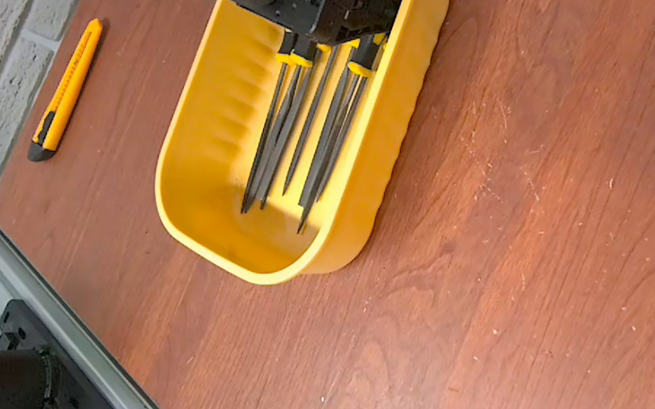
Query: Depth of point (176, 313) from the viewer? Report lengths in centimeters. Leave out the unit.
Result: 46.1
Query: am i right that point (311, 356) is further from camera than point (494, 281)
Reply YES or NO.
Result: YES
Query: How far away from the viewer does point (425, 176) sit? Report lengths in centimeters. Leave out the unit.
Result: 34.0
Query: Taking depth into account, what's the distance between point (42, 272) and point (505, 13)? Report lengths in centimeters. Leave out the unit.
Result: 50.7
